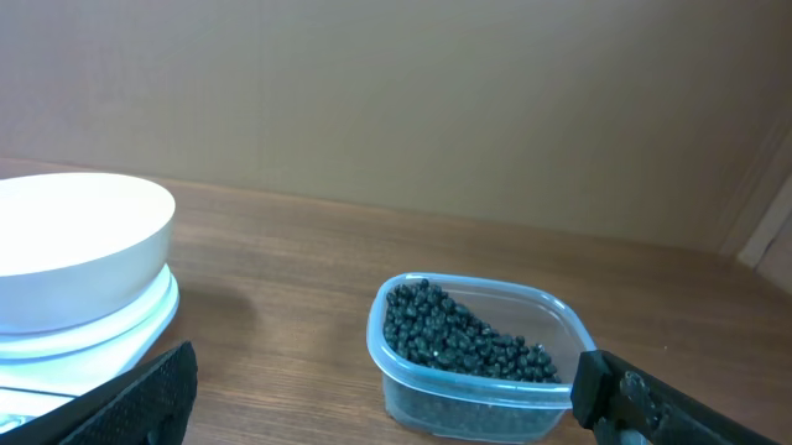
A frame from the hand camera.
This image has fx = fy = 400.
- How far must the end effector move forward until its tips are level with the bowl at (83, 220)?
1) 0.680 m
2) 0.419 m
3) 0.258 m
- 3
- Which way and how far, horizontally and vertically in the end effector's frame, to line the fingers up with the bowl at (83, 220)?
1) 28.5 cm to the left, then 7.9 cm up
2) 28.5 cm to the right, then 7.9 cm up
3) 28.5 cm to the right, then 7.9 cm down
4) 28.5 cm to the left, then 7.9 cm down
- 4
